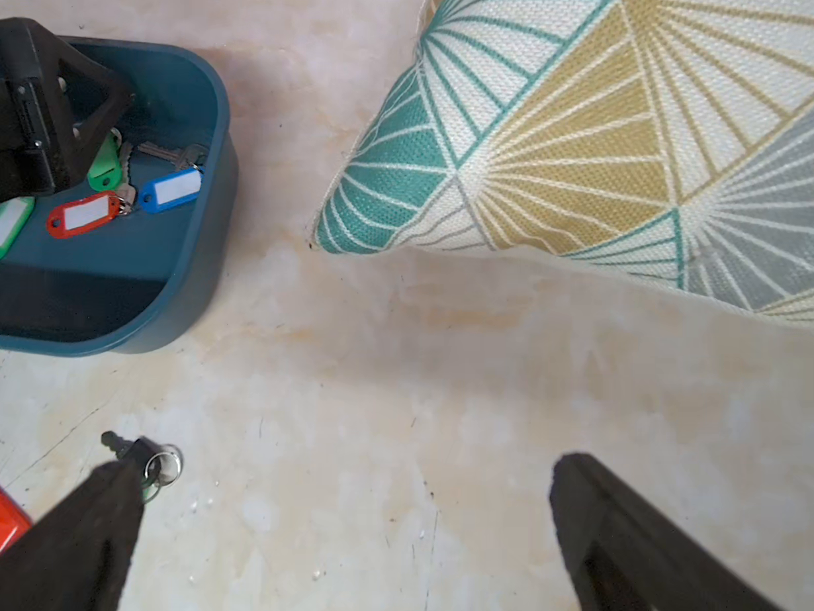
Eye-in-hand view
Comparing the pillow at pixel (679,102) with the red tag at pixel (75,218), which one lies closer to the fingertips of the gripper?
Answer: The pillow
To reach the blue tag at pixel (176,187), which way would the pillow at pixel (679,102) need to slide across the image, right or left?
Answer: Left
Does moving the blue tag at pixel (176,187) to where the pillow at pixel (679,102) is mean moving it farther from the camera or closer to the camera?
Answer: Closer
